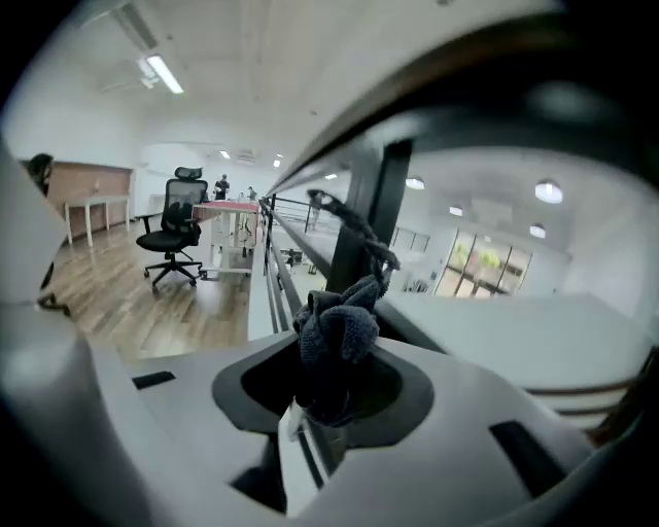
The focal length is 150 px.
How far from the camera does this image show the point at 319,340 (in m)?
0.085

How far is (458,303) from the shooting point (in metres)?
1.150

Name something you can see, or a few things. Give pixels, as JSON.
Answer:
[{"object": "cloth", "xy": [335, 327]}, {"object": "desk", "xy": [229, 211]}, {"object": "handrail", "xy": [495, 97]}, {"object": "office chair", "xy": [170, 242]}]

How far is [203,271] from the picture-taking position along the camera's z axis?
1.380 metres
